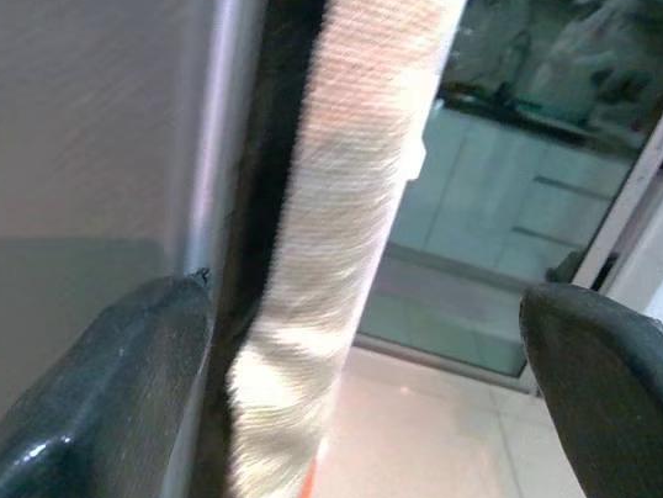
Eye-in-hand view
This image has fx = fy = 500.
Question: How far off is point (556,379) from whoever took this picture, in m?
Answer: Looks like 0.089 m.

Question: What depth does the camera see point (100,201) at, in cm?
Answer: It's 10.1 cm away.

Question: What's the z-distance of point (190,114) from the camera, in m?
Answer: About 0.098 m from the camera.

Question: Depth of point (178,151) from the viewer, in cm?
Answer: Looks like 10.1 cm.

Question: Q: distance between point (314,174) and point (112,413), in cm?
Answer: It's about 5.7 cm.

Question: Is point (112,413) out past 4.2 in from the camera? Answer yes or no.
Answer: No.

